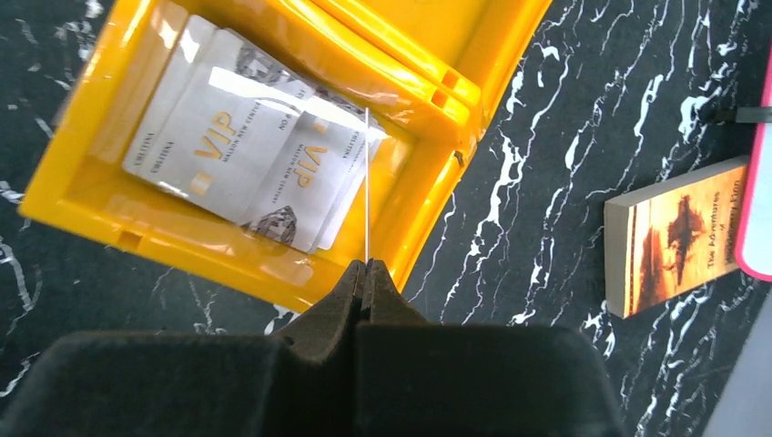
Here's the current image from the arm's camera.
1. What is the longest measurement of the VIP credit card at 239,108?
8.6 cm
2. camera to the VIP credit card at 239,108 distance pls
20.5 cm
